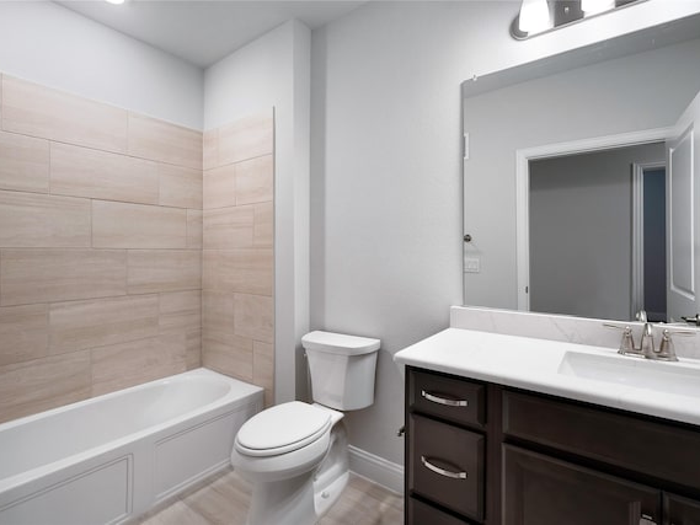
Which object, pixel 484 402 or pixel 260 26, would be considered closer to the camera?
pixel 484 402

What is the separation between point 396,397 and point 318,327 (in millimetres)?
631

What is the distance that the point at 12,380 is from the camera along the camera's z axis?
6.16 feet

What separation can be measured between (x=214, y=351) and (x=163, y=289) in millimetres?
575

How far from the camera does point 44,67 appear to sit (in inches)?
78.0

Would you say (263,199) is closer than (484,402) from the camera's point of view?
No

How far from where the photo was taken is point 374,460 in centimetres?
206

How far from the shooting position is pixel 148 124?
2.43 metres

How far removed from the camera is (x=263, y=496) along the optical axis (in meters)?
1.58

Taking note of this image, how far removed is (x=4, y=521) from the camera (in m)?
1.39

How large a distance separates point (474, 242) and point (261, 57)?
180 cm

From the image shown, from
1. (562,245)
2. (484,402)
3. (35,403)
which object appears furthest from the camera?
(35,403)

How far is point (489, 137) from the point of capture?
170cm

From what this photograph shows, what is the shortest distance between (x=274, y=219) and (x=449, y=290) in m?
1.16

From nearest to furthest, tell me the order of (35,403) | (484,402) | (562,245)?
(484,402), (562,245), (35,403)

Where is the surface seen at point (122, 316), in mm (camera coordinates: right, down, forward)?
(-1453, 345, 2319)

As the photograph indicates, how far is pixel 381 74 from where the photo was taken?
201 cm

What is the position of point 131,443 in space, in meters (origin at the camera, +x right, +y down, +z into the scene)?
(-1.04, 0.85, 1.72)

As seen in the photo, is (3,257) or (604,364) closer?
(604,364)

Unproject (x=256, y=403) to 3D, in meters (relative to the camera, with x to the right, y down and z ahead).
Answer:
(-0.60, 0.90, 2.34)

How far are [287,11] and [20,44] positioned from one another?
1415 millimetres

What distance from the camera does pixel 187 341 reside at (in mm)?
2683

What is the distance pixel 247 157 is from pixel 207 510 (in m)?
2.04
